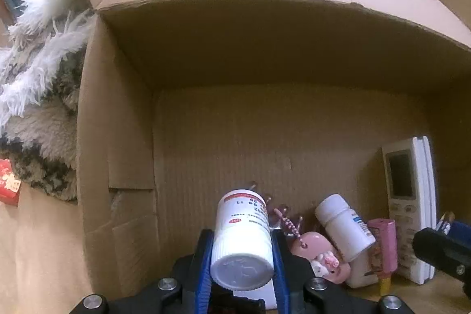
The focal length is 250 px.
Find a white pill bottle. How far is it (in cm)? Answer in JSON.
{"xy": [241, 256], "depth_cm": 9.1}
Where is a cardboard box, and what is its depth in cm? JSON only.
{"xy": [266, 42], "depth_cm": 12.9}
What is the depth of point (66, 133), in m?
0.149
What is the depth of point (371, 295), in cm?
16.1
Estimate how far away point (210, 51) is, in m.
0.136
